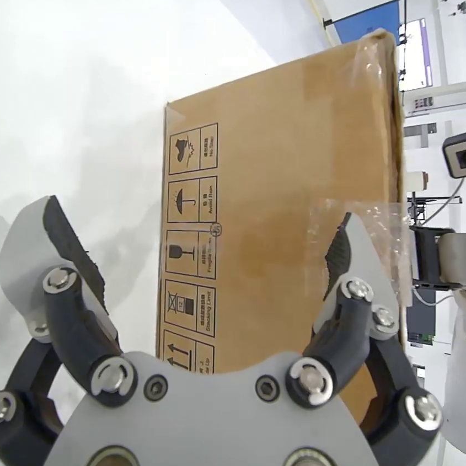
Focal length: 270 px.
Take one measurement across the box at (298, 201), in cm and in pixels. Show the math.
Real span ≈ 14.7 cm
Edge pixels: (163, 197), (381, 205)
Span in pixels = √((381 − 163)² + (205 − 197)²) = 218 px
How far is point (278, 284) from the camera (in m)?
0.156
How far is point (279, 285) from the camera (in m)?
0.156
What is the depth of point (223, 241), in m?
0.178
